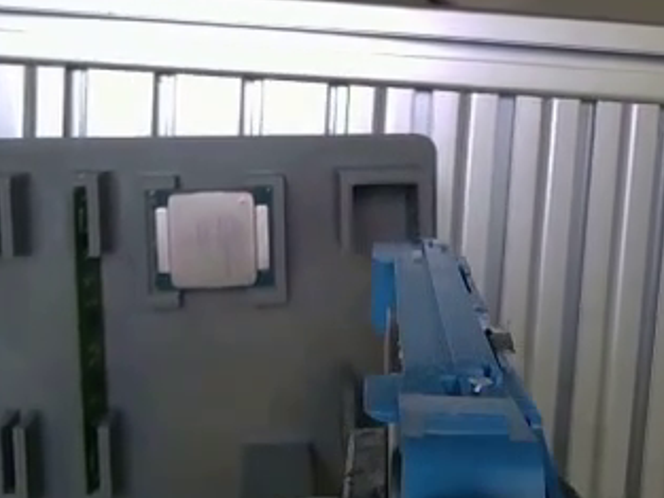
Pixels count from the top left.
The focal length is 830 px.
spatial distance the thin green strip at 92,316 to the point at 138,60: 4.6 inches
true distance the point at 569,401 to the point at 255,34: 9.2 inches
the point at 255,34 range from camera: 14.8 inches
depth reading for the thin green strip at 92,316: 14.9 inches
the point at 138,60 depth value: 14.8 inches
